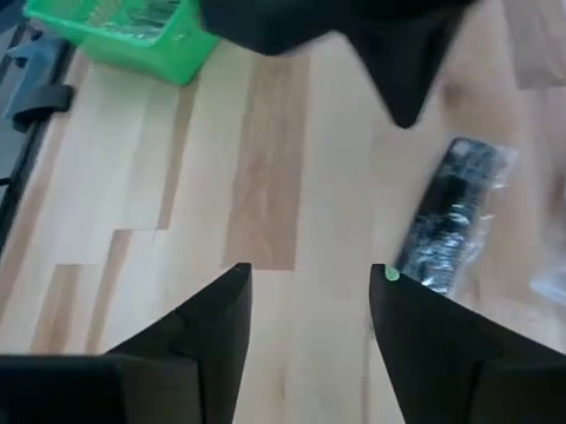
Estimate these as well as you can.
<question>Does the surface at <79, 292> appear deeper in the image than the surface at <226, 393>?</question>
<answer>Yes.</answer>
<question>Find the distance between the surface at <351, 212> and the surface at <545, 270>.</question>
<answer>103 millimeters.</answer>
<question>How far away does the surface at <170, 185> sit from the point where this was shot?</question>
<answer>273 millimeters.</answer>
